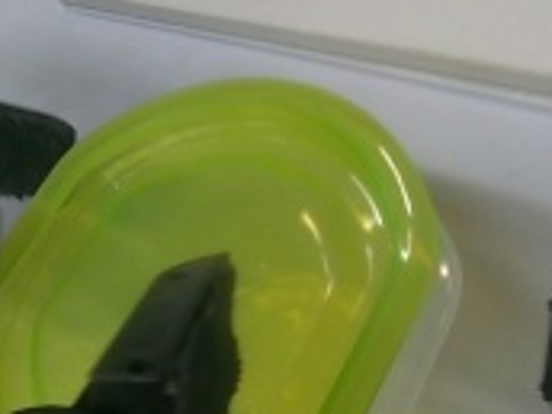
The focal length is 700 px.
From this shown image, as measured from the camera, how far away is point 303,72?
0.249m

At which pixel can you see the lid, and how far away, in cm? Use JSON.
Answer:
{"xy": [271, 264], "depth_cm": 13.8}

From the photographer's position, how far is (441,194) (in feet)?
0.644

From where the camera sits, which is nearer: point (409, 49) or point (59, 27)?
point (409, 49)

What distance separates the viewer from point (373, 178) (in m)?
0.131

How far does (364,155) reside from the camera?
133 mm

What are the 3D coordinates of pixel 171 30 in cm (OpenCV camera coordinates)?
(-4.2, -7.1, 29.7)

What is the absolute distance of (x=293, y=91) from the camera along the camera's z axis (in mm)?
149

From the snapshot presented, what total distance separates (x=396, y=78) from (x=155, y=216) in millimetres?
103

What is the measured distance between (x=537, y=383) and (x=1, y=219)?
20.8cm

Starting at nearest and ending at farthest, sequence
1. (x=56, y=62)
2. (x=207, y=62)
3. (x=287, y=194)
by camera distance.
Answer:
1. (x=287, y=194)
2. (x=207, y=62)
3. (x=56, y=62)

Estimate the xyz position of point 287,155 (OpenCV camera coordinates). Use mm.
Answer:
(3, -10, 147)

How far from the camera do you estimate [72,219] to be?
0.165 m

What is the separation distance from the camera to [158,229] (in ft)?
0.518

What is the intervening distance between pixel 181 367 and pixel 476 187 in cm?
13.8

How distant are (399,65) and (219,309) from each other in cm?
15.2

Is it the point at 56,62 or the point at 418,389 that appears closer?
the point at 418,389

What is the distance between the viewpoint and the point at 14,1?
1.231ft
